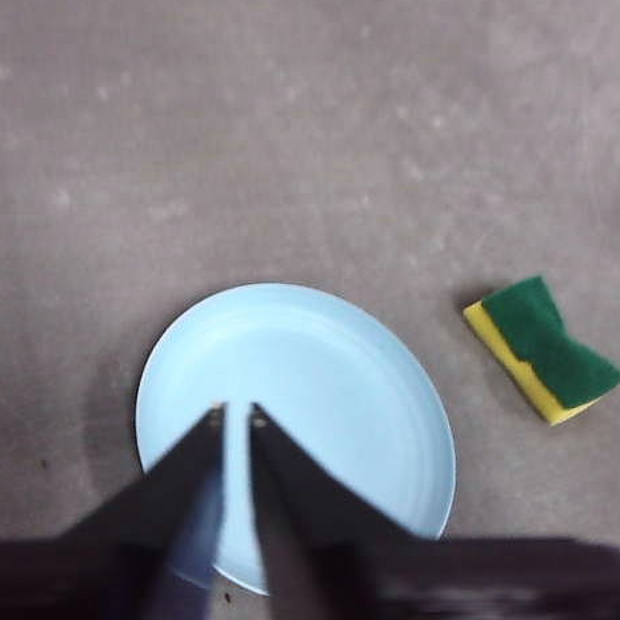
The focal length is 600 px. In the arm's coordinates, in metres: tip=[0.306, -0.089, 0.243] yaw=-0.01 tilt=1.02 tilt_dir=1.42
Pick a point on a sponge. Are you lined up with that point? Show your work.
Sponge: at (556, 372)
Going straight down, the gripper lands at: (134, 618)
Offset right in the picture ≈ 0.282 m
Offset up in the picture ≈ 0.164 m
Picture right, in the arm's axes = (cos(yaw), sin(yaw)) = (cos(-0.01), sin(-0.01)) = (1.000, -0.010)
Picture up, in the arm's axes = (-sin(yaw), cos(yaw)) = (0.010, 1.000)
Move = offset right × picture right + offset up × picture up = 0.282 × (1.000, -0.010) + 0.164 × (0.010, 1.000) = (0.284, 0.161) m
Goal = tip + move = (0.306, -0.089) + (0.284, 0.161) = (0.590, 0.072) m
Length of the move = √(0.284² + 0.161²) = 0.326 m
Lined up (within 0.02 m)? 0.326 ≥ 0.02, so no
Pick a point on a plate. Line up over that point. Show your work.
Plate: at (294, 350)
Going straight down, the gripper lands at: (134, 618)
Offset right in the picture ≈ 0.090 m
Offset up in the picture ≈ 0.165 m
Picture right, in the arm's axes = (cos(yaw), sin(yaw)) = (cos(-0.01), sin(-0.01)) = (1.000, -0.010)
Picture up, in the arm's axes = (-sin(yaw), cos(yaw)) = (0.010, 1.000)
Move = offset right × picture right + offset up × picture up = 0.090 × (1.000, -0.010) + 0.165 × (0.010, 1.000) = (0.092, 0.164) m
Goal = tip + move = (0.306, -0.089) + (0.092, 0.164) = (0.398, 0.075) m
Length of the move = √(0.092² + 0.164²) = 0.188 m
Lined up already (within 0.02 m)? 0.188 ≥ 0.02, so no
